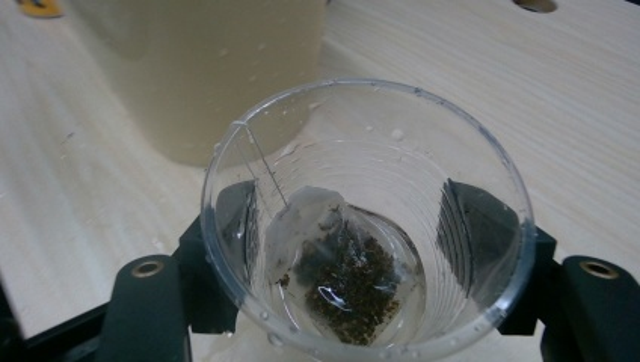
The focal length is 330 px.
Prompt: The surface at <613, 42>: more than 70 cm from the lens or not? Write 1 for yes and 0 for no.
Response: 0

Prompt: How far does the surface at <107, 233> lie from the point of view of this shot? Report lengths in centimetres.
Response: 18.7 cm

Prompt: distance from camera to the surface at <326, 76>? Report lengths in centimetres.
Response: 27.8 cm

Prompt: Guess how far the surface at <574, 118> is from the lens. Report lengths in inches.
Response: 10.1 in

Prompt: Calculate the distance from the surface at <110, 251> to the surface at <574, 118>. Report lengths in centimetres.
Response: 33.8 cm

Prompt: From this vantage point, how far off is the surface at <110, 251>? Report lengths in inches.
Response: 7.1 in

